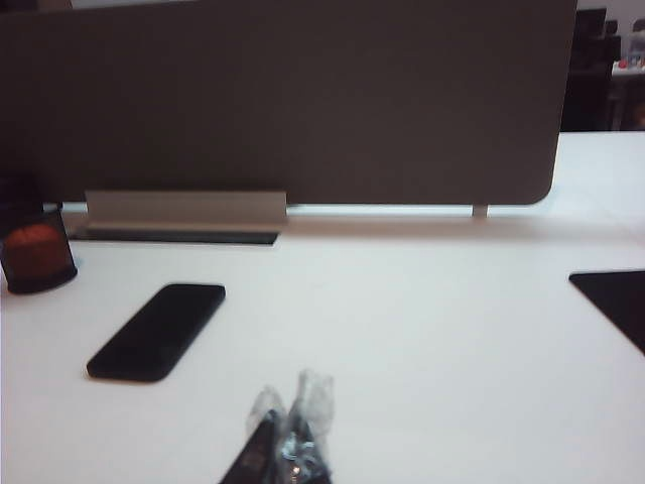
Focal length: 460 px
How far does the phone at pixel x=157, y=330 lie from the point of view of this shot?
48.8 centimeters
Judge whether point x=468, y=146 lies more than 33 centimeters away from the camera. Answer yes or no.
Yes
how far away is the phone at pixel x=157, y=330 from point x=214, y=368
9.1 centimeters
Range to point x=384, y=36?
67.0 centimeters
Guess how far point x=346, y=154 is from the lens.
75.6 centimeters
